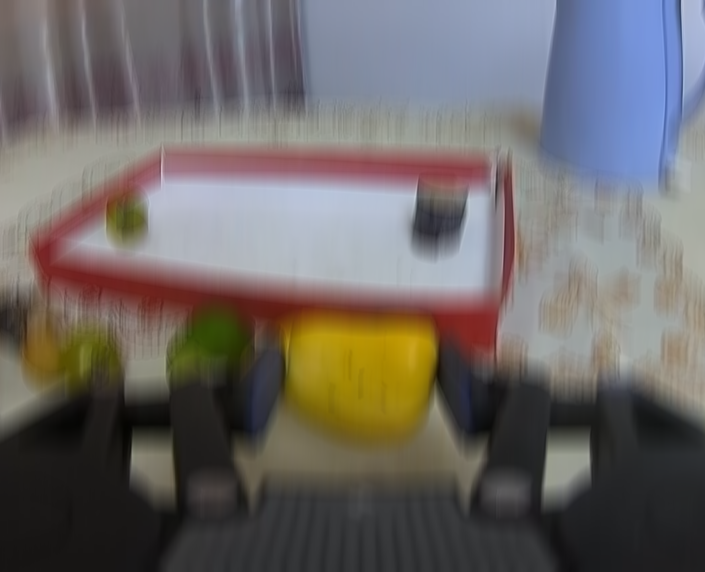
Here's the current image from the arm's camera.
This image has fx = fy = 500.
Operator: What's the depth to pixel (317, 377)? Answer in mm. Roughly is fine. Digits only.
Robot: 134
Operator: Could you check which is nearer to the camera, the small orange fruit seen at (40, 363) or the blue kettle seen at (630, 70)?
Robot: small orange fruit
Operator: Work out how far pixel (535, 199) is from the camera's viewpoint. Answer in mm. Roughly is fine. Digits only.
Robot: 401
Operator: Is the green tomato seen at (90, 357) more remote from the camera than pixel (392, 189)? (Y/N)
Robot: N
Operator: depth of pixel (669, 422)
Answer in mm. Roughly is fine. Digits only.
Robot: 71
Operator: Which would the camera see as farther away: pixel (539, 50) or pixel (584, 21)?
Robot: pixel (539, 50)
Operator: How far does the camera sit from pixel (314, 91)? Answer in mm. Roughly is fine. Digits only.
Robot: 1404
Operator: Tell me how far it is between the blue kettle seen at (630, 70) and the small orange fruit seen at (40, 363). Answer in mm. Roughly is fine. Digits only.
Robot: 499
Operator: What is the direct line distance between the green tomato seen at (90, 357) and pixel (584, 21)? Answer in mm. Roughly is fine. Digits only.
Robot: 465
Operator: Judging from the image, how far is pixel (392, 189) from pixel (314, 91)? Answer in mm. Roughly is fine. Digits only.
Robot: 1127
